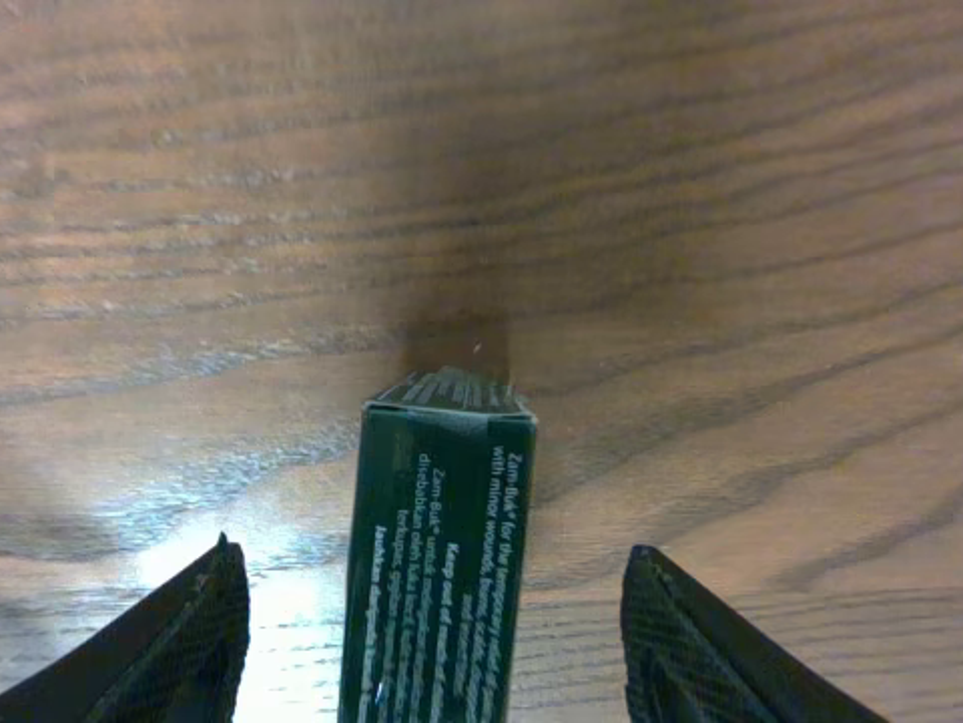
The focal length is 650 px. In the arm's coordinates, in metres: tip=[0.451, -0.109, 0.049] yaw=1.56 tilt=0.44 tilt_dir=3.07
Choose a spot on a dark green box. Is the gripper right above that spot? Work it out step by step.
Dark green box: pixel (450, 424)
Going straight down, the gripper lands at: (432, 597)
Error right in the image ≈ 0.002 m
Error up in the image ≈ 0.026 m
Image right, in the arm's axes = (cos(yaw), sin(yaw)) = (cos(1.56), sin(1.56)) = (0.011, 1.000)
Image up, in the arm's axes = (-sin(yaw), cos(yaw)) = (-1.000, 0.011)
Move = error right × image right + error up × image up = 0.002 × (0.011, 1.000) + 0.026 × (-1.000, 0.011) = (-0.026, 0.002) m
Goal = tip + move = (0.451, -0.109) + (-0.026, 0.002) = (0.425, -0.107) m
Length of the move = √((-0.026)² + 0.002²) = 0.026 m
Lined up (within 0.02 m)? 0.026 ≥ 0.02, so no
